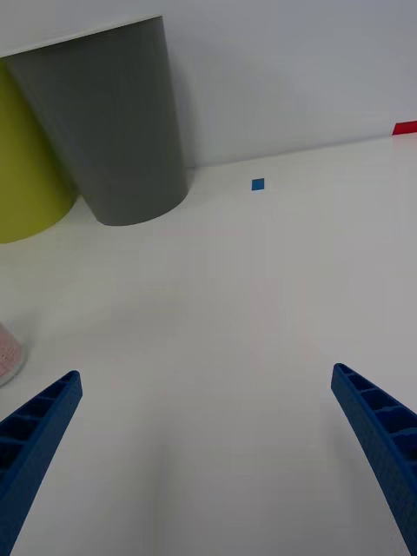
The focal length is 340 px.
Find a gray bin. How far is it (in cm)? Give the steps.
Location: (113, 122)
Edge pixels: (80, 34), (134, 224)
Size in the image = sqrt((134 - 80)^2 + (224 - 34)^2) = 198 px
True size: about 23.1 cm
Depth = focal length * true size / size in the image = 340 * 23.1 / 198 = 39.7 cm
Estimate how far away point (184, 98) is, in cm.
54.5
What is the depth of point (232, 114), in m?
0.556
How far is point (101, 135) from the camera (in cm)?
40.8
